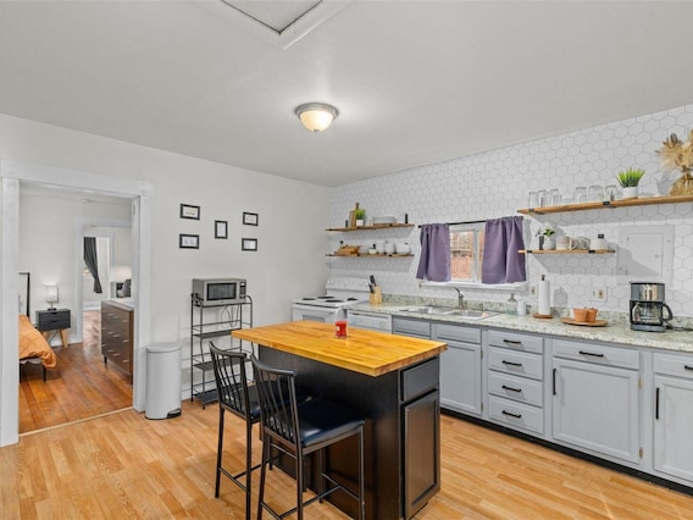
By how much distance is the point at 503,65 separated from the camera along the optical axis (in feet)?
7.15

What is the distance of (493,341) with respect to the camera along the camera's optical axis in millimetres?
3171

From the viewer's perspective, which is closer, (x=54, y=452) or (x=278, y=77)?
(x=278, y=77)

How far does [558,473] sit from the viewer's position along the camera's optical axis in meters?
2.57

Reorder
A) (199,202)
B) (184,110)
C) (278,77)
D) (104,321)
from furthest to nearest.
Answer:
(104,321), (199,202), (184,110), (278,77)

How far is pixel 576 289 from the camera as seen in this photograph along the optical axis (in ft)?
10.7

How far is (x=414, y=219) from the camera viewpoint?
458 centimetres

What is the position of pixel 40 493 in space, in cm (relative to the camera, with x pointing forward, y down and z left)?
(239, 145, 189)

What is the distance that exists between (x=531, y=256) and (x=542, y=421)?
4.83 ft

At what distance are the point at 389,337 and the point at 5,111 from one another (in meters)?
3.37

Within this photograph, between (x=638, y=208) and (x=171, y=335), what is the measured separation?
4.44m

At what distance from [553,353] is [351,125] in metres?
2.40

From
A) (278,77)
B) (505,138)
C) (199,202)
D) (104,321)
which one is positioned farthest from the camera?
(104,321)

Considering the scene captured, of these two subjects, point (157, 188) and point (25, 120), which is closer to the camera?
point (25, 120)

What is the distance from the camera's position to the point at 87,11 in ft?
5.85

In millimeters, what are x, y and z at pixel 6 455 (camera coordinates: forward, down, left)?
(2853, 1442, 2499)

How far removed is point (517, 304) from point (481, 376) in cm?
78

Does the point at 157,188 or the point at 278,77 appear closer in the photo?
the point at 278,77

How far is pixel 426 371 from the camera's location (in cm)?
215

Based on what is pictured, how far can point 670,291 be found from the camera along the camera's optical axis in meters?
2.81

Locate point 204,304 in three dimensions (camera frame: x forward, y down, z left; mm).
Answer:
(3971, 462, 1471)

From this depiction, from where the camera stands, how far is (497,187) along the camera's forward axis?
3.81 meters

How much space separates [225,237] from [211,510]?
9.44 feet
